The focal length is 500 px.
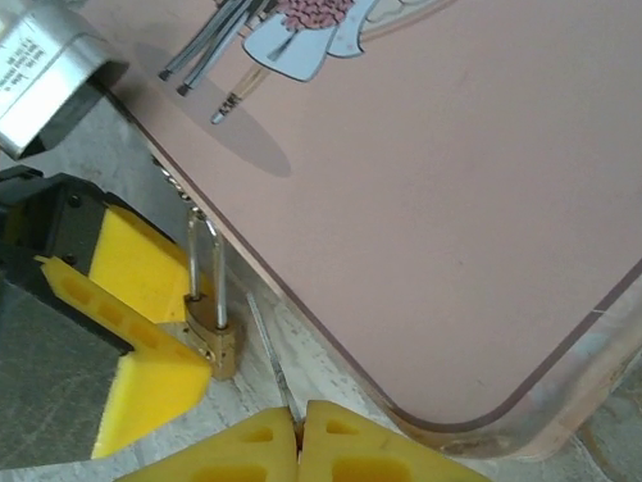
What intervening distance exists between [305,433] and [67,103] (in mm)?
125

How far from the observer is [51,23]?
13.7 centimetres

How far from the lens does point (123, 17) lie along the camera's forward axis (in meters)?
0.183

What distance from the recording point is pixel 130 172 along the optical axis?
0.987 feet

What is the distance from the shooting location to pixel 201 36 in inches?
6.27

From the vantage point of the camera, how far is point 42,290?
0.126m

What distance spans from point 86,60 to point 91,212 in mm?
77

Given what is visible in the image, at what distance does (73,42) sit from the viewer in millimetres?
139

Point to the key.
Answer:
[274, 363]

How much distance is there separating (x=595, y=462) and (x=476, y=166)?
0.091m

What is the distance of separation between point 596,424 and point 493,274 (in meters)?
0.067

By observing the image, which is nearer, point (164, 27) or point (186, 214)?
point (164, 27)

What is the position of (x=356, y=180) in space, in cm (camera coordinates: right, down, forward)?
(1.0, -1.7, 13.9)

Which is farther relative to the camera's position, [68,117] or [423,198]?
[68,117]

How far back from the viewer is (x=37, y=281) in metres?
0.128

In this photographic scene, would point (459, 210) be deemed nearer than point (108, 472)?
Yes

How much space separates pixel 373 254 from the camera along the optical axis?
5.10 inches

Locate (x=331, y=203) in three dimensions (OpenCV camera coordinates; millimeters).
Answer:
(3, -11, 140)
